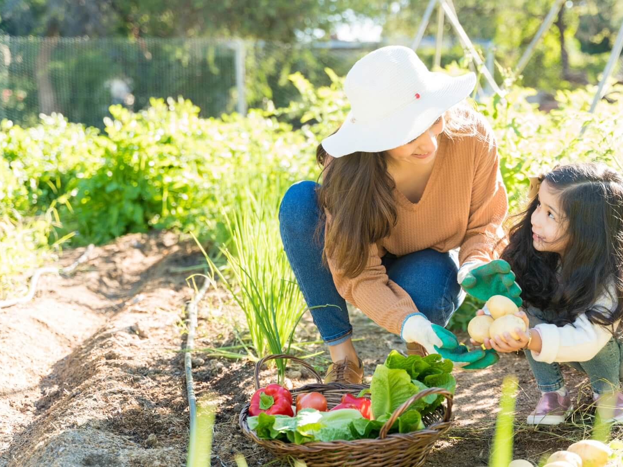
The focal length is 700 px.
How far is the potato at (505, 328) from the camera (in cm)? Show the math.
Endpoints: (488, 331), (526, 323)
Actual size ≈ 9.2 cm
Size in the image = sqrt((526 - 488)^2 + (331 - 323)^2) = 39 px
Distance from the camera = focal length * actual size / size in the image = 700 * 9.2 / 39 = 165.1 cm
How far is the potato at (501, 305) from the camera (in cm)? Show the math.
Endpoints: (484, 307), (518, 307)
Actual size ≈ 8.7 cm
Size in the image = 518 - 484 = 34 px
Distance from the camera = focal length * actual size / size in the image = 700 * 8.7 / 34 = 179.1 cm
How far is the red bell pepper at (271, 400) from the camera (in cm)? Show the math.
Endpoints: (250, 400), (292, 400)
Actual size ≈ 10.7 cm
Size in the image = 292 - 250 = 42 px
Distance from the camera = focal length * actual size / size in the image = 700 * 10.7 / 42 = 178.3 cm
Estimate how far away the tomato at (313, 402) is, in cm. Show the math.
Endpoints: (295, 403), (327, 401)
Actual size ≈ 8.2 cm
Size in the image = sqrt((327 - 295)^2 + (403 - 401)^2) = 32 px
Distance from the camera = focal length * actual size / size in the image = 700 * 8.2 / 32 = 179.4 cm
